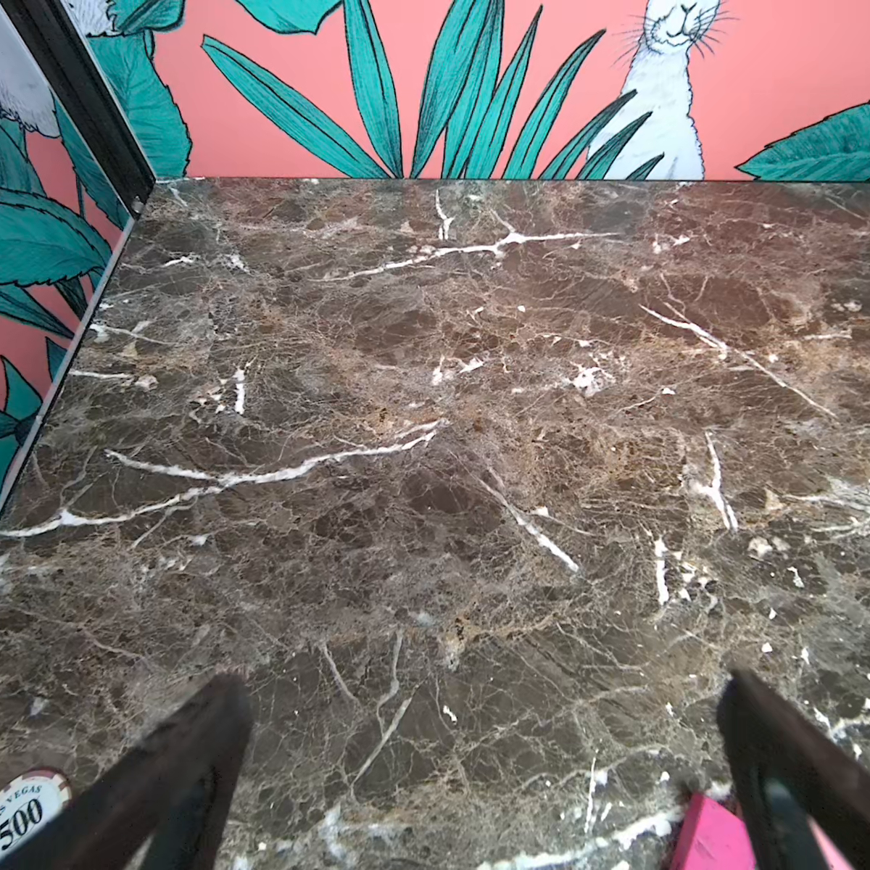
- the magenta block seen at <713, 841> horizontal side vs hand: right
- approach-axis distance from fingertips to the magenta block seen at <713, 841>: 6.0 cm
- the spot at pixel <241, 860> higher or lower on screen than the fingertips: lower
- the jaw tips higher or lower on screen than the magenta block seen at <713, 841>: higher
